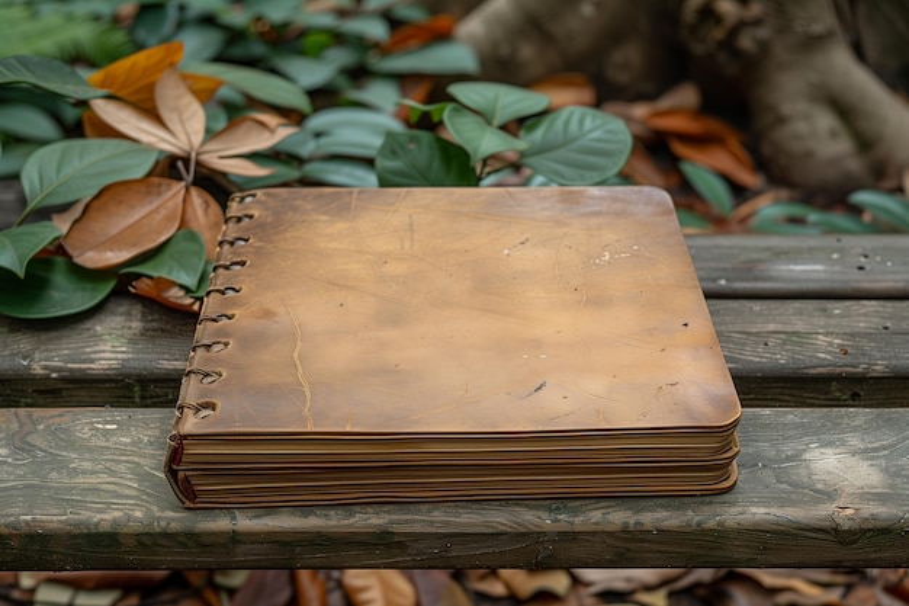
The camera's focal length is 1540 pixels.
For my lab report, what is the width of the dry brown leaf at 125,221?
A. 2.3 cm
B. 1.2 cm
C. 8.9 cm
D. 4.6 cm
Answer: D
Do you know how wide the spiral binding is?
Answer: 1.7 cm
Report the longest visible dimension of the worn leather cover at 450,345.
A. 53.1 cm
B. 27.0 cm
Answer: B
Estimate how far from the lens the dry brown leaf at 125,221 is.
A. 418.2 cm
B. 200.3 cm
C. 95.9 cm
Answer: C
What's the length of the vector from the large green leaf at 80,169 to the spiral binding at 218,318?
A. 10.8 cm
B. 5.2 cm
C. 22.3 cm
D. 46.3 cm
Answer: C
